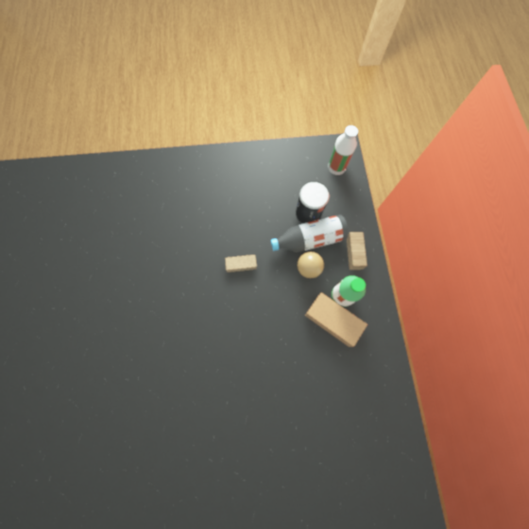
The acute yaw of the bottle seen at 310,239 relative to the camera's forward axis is 73°.
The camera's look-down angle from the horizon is 74°.
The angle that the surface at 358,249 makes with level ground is 0°.
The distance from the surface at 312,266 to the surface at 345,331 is 176 mm.
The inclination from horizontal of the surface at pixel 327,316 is 0°.
